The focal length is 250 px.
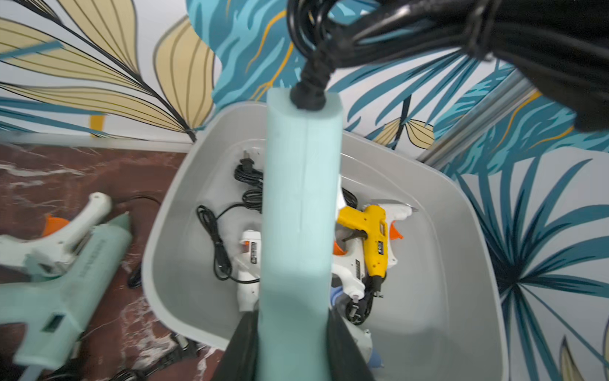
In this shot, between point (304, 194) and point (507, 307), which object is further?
point (507, 307)

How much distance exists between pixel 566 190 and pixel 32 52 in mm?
763

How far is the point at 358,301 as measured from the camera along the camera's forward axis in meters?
0.37

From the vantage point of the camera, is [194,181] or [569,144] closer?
[194,181]

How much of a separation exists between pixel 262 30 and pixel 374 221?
1.033ft

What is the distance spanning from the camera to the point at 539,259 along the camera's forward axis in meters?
0.44

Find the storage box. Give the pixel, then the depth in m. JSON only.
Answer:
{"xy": [478, 239], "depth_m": 0.426}

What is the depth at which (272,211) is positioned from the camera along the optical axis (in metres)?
0.08

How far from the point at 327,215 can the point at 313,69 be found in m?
0.04

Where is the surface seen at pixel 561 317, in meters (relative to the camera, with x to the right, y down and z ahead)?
(0.391, 0.181, 0.413)

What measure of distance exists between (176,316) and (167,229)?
9.1 cm

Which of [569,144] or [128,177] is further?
[569,144]

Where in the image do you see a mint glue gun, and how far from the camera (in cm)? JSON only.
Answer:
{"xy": [301, 213], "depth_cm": 7.6}

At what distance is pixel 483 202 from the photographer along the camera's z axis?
0.52 meters

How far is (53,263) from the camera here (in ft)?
0.90

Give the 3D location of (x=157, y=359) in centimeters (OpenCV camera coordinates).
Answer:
(-17.6, 18.7, 29.0)

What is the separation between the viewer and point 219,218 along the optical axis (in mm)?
383

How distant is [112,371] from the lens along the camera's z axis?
273 mm

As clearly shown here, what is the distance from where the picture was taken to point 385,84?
16.73 inches
